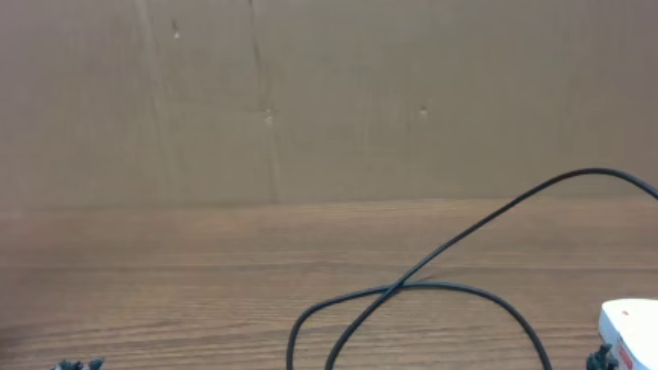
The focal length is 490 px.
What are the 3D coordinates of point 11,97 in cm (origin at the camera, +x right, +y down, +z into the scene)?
(-42.2, -11.5, 66.7)

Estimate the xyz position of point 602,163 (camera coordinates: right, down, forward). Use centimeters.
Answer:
(32.4, -2.6, 57.2)

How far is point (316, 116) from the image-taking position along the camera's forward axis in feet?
2.000

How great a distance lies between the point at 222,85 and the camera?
2.021 ft

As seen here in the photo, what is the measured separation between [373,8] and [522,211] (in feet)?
0.940

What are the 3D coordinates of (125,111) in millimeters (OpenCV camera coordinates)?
(-264, -95, 648)

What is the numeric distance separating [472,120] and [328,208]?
204mm

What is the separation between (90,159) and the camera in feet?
2.237

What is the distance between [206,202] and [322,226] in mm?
188

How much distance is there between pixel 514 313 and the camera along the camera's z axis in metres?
0.391

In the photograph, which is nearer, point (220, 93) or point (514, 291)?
point (514, 291)

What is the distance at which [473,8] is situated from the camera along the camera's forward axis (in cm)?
53.9

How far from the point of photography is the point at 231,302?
17.70 inches

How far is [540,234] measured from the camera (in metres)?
0.510

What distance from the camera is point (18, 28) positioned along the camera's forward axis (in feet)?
2.073

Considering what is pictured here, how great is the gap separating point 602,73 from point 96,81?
608mm

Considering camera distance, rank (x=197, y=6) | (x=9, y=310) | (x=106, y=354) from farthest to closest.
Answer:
(x=197, y=6) → (x=9, y=310) → (x=106, y=354)

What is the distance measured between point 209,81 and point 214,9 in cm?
8.3

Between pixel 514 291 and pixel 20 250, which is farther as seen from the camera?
pixel 20 250

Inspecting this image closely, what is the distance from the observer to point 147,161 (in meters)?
0.668

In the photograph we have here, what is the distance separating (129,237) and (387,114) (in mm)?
347

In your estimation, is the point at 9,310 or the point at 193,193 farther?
the point at 193,193

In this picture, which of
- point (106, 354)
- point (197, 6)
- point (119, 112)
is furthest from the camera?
point (119, 112)
